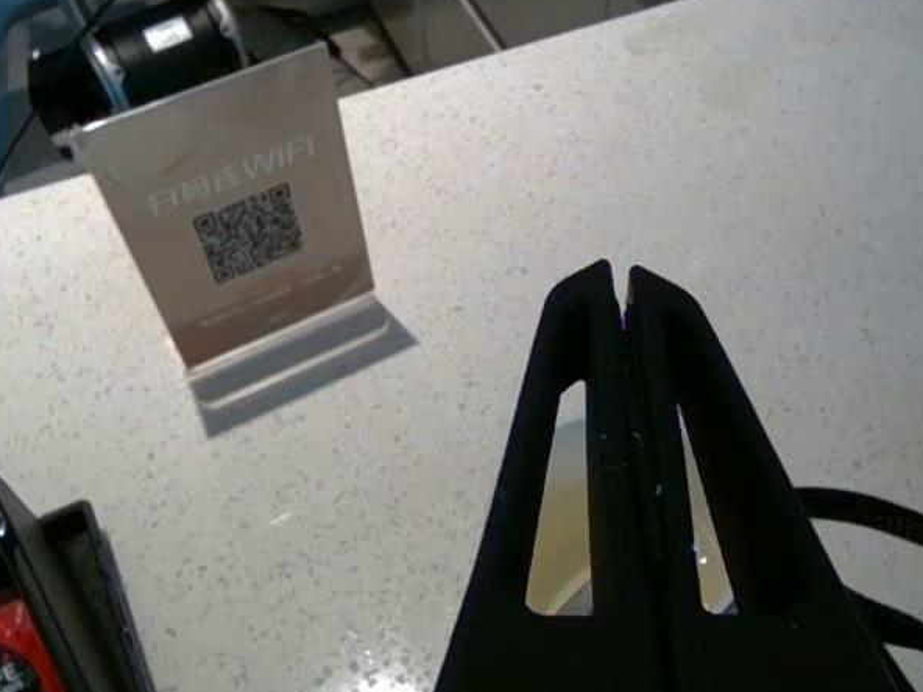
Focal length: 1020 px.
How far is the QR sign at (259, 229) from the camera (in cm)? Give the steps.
Actual size ≈ 4.4 cm
Edge pixels: (204, 252), (298, 215)
Size in pixels = √((298 - 204)² + (252 - 215)²) = 101 px
Depth = focal length × actual size / size in pixels = 1020 × 4.4 / 101 = 44.4 cm
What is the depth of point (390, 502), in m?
0.463
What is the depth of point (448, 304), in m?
0.534
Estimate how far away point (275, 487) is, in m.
0.466
